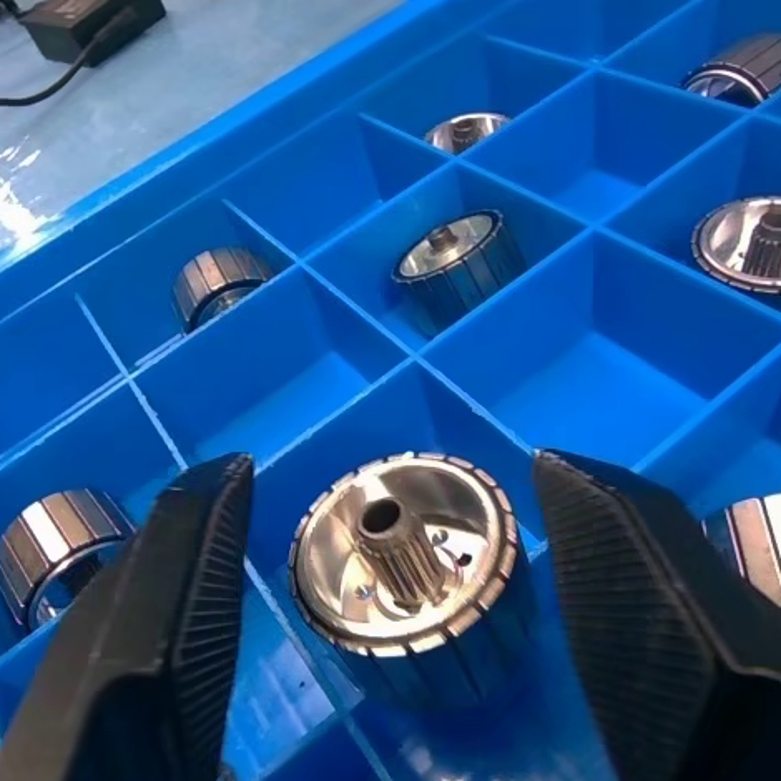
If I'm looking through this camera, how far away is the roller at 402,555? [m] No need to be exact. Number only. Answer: 0.11
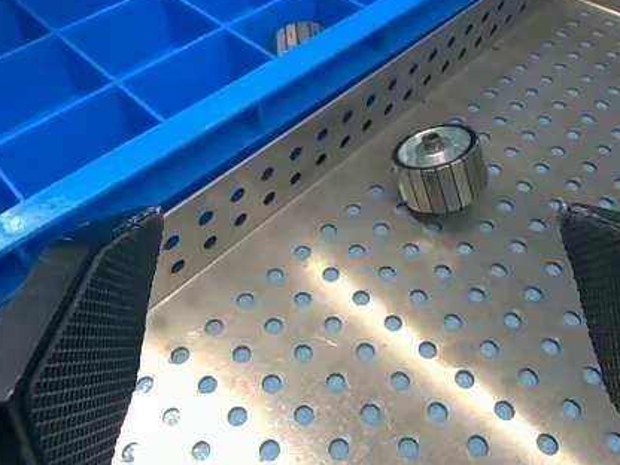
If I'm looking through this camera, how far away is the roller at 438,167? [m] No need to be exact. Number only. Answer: 0.23
